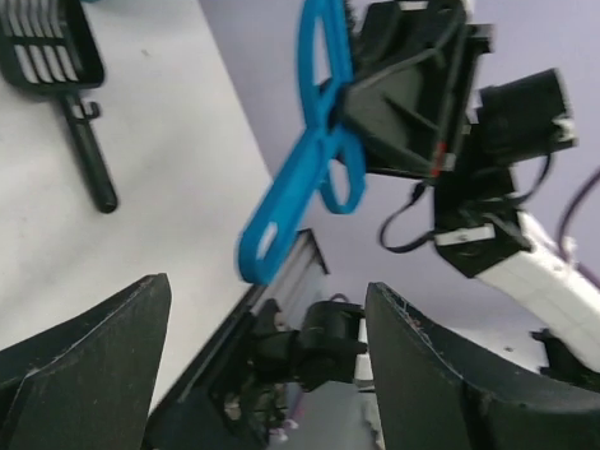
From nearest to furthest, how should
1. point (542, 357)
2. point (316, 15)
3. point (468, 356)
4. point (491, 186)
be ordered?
point (468, 356) → point (316, 15) → point (491, 186) → point (542, 357)

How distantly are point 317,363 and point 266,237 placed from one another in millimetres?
424

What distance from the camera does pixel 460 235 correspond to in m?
0.386

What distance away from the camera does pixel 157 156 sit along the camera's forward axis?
1.820ft

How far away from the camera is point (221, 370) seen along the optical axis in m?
0.555

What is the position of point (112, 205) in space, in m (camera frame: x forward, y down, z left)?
(0.456, -0.017, 0.173)

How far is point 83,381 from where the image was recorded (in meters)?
0.087

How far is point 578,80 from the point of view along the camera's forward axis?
0.667 meters

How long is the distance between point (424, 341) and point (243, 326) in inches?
20.99

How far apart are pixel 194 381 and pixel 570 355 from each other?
37.6 centimetres

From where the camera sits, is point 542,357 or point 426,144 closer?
point 426,144

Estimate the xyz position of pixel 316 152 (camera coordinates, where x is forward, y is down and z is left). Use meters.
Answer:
(0.199, -0.029, -0.006)

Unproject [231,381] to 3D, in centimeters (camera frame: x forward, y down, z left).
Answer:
(56.6, 17.9, 7.9)

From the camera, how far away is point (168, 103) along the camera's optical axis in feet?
1.957

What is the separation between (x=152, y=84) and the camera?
577 millimetres

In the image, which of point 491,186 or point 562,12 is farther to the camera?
point 562,12

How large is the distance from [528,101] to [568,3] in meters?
0.399

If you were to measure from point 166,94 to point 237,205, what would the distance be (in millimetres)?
174

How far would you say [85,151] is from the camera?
437mm

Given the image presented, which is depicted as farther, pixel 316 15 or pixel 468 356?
pixel 316 15

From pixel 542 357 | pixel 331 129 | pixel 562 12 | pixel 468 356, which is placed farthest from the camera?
pixel 562 12

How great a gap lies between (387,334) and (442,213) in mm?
288

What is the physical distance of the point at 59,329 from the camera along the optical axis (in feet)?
0.324
